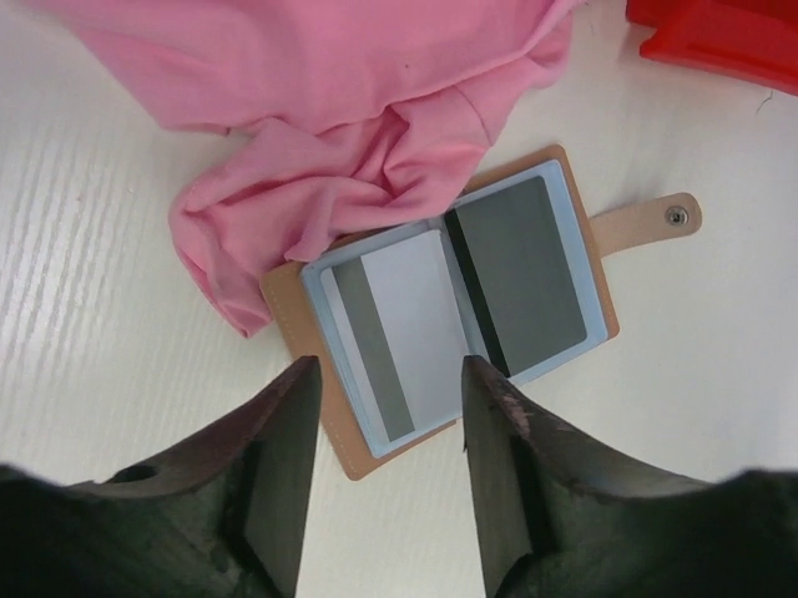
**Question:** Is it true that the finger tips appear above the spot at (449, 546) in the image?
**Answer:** Yes.

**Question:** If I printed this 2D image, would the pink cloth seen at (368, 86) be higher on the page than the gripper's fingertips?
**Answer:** Yes.

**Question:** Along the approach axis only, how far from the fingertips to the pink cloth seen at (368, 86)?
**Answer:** Close to 4.6 in.

